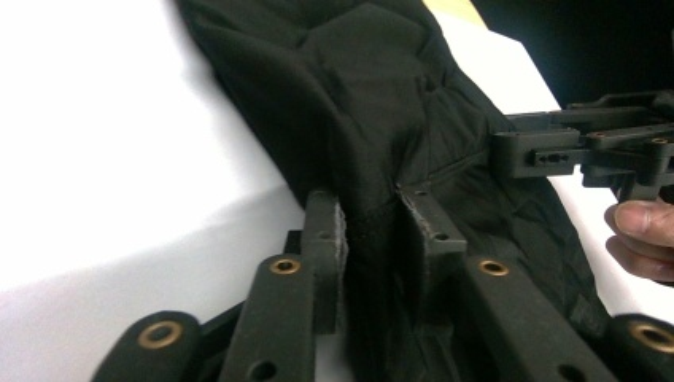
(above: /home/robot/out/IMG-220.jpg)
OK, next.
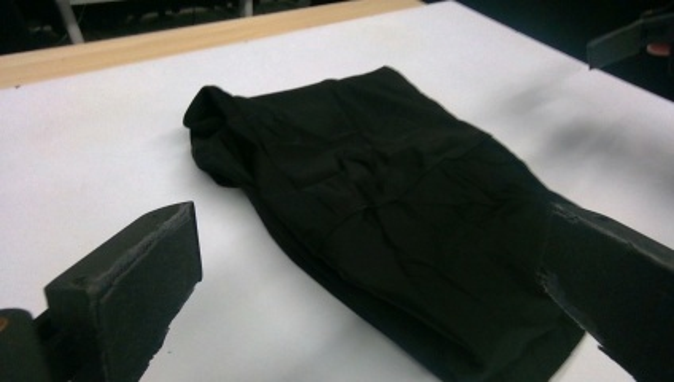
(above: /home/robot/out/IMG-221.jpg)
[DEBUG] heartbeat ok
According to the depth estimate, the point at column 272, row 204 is 0.194 m from the camera.
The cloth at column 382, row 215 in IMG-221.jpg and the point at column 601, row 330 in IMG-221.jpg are 0.135 m apart.
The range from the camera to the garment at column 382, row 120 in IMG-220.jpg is 0.129 m.
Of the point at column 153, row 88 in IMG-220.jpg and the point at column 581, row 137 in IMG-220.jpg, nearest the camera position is the point at column 153, row 88 in IMG-220.jpg.
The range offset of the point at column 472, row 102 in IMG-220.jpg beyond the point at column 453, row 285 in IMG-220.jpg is 0.115 m.
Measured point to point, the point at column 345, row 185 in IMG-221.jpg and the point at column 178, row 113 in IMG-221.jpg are 0.159 m apart.
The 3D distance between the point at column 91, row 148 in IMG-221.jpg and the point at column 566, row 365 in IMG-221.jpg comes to 0.320 m.
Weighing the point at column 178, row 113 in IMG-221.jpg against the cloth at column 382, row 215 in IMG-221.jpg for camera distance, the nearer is the cloth at column 382, row 215 in IMG-221.jpg.
